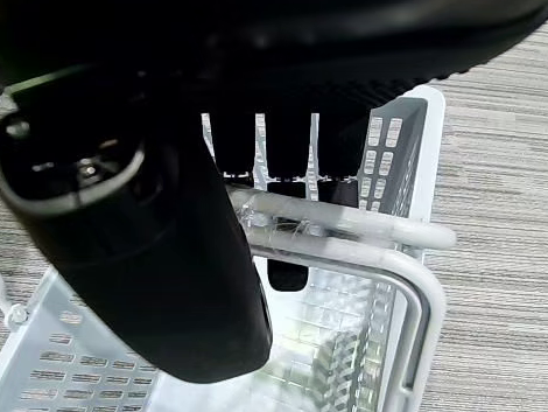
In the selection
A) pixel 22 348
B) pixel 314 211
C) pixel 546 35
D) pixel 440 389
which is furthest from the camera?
pixel 546 35

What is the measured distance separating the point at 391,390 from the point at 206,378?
0.098 meters

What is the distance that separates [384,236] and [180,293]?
0.226 feet

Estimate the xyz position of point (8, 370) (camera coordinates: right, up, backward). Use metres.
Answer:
(-0.189, -0.117, -0.241)

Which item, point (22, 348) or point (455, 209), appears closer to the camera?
point (22, 348)

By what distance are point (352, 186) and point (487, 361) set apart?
0.637m

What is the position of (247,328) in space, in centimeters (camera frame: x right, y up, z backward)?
(-0.6, -2.9, -8.1)

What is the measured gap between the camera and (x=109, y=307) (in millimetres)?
59

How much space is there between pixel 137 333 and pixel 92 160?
3.6 cm

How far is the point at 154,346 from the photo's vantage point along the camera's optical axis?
0.070 metres

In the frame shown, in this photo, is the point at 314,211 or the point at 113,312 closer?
the point at 113,312

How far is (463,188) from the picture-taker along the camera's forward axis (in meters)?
0.822

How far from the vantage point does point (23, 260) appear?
0.665 m

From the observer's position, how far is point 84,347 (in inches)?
11.80

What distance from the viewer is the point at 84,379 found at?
0.302 m

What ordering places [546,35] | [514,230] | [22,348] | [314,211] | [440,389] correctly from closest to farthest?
1. [314,211]
2. [22,348]
3. [440,389]
4. [514,230]
5. [546,35]

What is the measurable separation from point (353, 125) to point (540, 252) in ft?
2.672

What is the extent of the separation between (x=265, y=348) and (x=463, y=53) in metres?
0.082

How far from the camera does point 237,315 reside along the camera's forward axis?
0.246 ft

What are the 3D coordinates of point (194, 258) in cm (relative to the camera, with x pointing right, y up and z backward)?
(-1.4, -0.9, -5.9)

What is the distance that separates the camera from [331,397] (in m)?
0.367

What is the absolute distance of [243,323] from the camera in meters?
0.078

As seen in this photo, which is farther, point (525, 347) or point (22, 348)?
point (525, 347)
